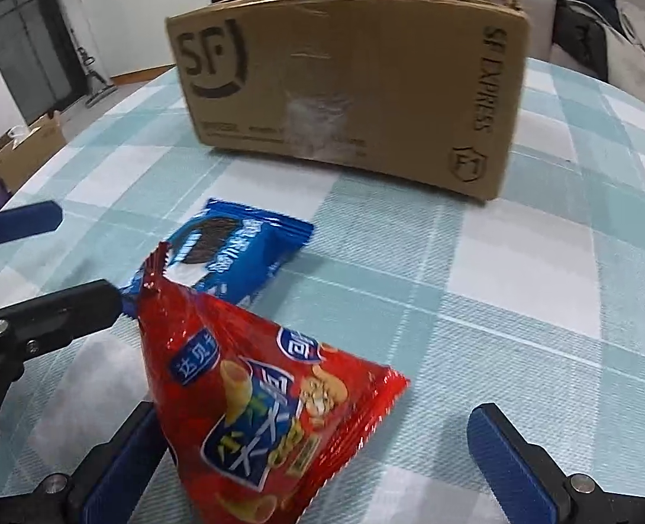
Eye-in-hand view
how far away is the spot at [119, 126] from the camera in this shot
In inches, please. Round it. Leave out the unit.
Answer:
15
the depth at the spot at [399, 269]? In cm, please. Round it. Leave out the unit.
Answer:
18
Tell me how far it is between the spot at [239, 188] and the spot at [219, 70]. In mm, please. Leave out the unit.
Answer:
83
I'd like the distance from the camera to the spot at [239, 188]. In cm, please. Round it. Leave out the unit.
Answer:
24
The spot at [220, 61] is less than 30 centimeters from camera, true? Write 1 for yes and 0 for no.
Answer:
1
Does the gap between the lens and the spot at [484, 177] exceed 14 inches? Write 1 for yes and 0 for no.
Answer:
0
